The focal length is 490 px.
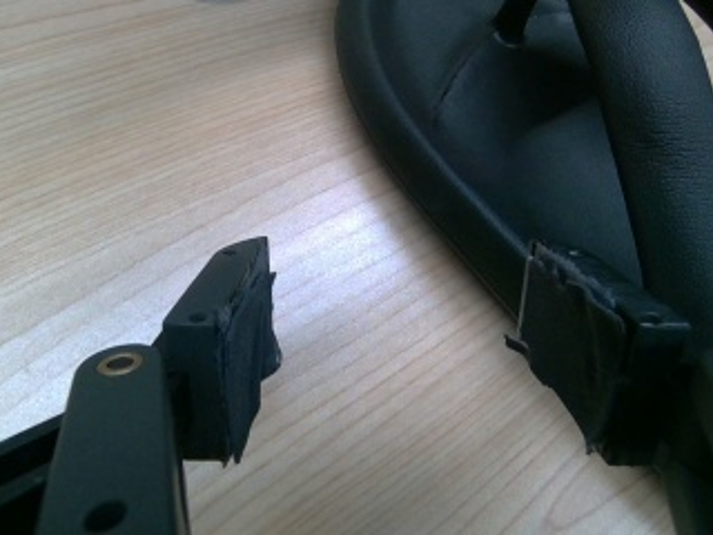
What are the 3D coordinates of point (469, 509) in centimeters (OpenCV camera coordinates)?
(3.1, 6.6, 13.2)

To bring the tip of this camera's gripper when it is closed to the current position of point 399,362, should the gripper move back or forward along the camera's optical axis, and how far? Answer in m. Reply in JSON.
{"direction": "forward", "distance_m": 0.030}

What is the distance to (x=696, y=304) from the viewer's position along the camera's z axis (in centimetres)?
11.5

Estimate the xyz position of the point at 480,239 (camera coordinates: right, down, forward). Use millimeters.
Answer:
(35, -8, 139)

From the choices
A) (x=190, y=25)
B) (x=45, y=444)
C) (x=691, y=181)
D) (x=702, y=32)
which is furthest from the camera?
(x=702, y=32)

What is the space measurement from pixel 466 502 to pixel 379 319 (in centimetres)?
5.6

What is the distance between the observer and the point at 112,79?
15.6 centimetres

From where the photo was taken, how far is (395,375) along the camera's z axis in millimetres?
140

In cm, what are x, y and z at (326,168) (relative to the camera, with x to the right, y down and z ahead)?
(-1.0, -3.3, 16.0)

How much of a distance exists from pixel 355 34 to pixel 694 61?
97 millimetres

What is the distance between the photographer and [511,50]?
17.4 cm

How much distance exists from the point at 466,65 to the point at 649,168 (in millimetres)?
74

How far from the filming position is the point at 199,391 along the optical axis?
7.3 cm

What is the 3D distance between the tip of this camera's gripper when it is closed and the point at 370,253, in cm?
4.1

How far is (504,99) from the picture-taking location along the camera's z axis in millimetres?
166

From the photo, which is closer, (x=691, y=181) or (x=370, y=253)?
(x=691, y=181)

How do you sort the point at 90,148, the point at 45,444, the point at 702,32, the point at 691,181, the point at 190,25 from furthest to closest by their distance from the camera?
the point at 702,32 > the point at 190,25 > the point at 90,148 > the point at 691,181 > the point at 45,444

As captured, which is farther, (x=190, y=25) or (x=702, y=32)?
(x=702, y=32)

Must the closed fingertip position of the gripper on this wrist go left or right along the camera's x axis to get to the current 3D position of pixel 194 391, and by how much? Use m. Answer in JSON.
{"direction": "left", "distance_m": 0.033}

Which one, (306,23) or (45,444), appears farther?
(306,23)

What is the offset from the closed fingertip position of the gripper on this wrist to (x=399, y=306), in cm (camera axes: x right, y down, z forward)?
(0.5, 1.0, 3.6)

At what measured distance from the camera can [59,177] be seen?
0.142 metres

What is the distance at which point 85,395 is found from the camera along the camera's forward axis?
6.3cm

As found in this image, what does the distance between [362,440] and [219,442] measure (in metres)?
0.064

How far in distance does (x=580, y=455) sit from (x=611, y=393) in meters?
0.081

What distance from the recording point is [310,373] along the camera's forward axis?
136 mm
